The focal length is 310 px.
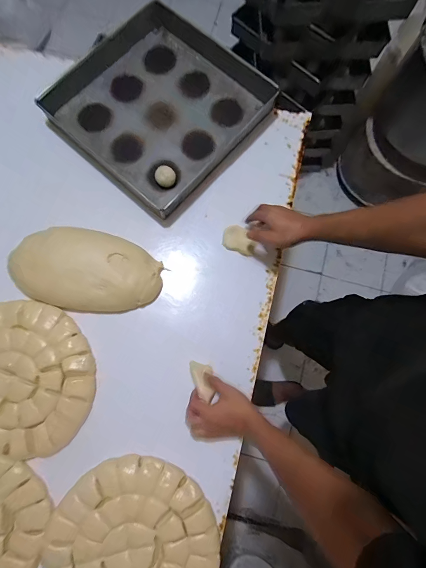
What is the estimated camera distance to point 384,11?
3.128 feet

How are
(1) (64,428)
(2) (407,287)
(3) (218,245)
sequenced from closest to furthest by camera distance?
(1) (64,428), (3) (218,245), (2) (407,287)

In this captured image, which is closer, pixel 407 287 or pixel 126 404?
pixel 126 404

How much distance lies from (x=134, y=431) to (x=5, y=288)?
488 millimetres

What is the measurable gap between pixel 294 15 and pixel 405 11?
31.4 cm

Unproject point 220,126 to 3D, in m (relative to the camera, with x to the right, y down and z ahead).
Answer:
(0.016, -0.392, 0.781)

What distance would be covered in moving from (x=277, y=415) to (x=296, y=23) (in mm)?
1422

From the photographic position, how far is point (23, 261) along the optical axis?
1.921ft

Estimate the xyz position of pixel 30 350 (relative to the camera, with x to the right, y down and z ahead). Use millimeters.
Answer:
(-380, 139, 615)

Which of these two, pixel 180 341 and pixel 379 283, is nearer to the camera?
pixel 180 341

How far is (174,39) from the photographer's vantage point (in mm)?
827

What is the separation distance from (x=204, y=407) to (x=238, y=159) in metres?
0.59

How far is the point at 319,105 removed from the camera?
132.9 centimetres

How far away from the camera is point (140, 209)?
28.58 inches

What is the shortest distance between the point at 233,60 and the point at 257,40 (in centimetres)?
44.8

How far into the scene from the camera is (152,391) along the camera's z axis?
79.7 cm

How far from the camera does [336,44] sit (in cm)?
104.9

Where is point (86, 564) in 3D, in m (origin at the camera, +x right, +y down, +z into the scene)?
(-0.235, 0.517, 0.535)

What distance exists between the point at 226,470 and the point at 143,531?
0.24 m

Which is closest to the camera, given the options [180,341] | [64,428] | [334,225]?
[334,225]

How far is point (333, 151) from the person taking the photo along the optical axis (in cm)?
156.2

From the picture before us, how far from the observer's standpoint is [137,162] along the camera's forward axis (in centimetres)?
74.6

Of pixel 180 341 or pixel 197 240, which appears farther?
pixel 180 341
